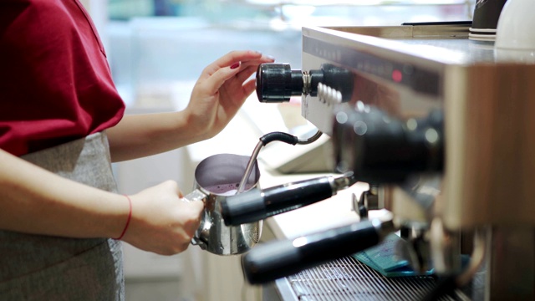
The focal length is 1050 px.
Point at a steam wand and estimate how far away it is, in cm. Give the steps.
Position in the image: (269, 140)
Edge pixels: (236, 192), (318, 130)
Apparent size = sqrt((318 - 236)**2 + (192 - 130)**2) = 103 px
Physical size ~ 11.5 cm
Depth = focal length * physical size / apparent size = 1050 * 11.5 / 103 = 117.2 cm
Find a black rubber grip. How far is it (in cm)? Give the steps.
Position in the image: (307, 251)
Edge pixels: (243, 269), (377, 231)
Apparent size = sqrt((377 - 243)**2 + (269 - 231)**2) = 139 px
Physical size ~ 11.8 cm
Depth = focal length * physical size / apparent size = 1050 * 11.8 / 139 = 89.1 cm
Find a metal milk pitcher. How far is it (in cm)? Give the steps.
Position in the image: (216, 191)
Edge pixels: (220, 154), (225, 254)
Apparent size = sqrt((225 - 220)**2 + (254 - 154)**2) = 100 px
Physical size ~ 11.3 cm
Depth = focal length * physical size / apparent size = 1050 * 11.3 / 100 = 118.7 cm
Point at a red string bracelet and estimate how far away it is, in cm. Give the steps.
Position in the image: (129, 218)
Edge pixels: (119, 239), (129, 198)
Apparent size = sqrt((129 - 119)**2 + (239 - 198)**2) = 42 px
Physical size ~ 4.7 cm
Depth = focal length * physical size / apparent size = 1050 * 4.7 / 42 = 117.5 cm
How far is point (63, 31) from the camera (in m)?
1.235
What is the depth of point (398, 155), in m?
0.833
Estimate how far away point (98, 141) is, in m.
1.301
